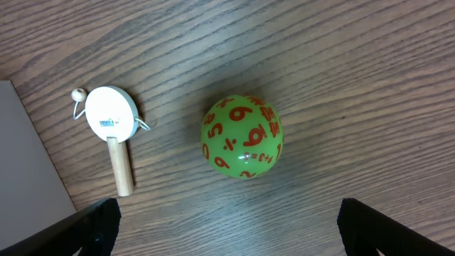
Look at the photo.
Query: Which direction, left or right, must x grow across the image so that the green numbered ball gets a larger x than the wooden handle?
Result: right
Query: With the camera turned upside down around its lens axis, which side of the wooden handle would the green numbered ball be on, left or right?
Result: left
